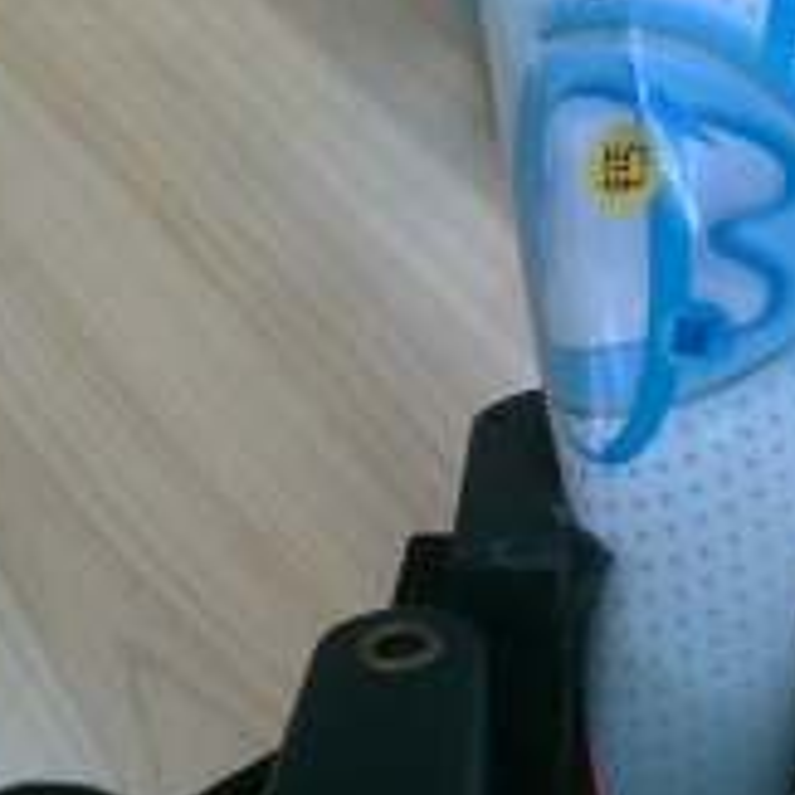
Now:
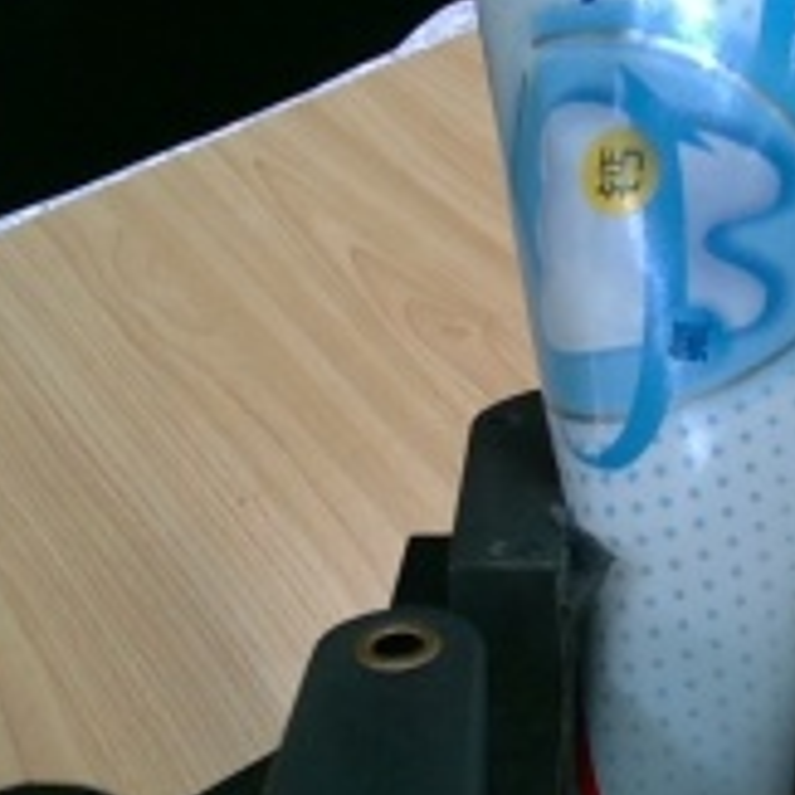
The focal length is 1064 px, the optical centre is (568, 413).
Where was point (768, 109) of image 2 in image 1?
moved
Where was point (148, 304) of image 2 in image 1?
out of view
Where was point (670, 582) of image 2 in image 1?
moved
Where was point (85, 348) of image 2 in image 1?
out of view
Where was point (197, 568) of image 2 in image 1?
out of view
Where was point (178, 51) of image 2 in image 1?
out of view
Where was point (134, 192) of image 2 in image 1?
out of view
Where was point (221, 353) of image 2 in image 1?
out of view
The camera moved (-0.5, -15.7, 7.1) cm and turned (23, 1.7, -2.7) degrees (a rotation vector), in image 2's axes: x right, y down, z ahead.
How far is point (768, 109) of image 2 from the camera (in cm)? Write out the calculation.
In image 1: it moved, so can't triangulate
Estimated depth: about 6.5 cm
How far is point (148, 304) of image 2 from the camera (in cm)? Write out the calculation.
In image 1: out of view, so can't triangulate
Estimated depth: about 37.3 cm
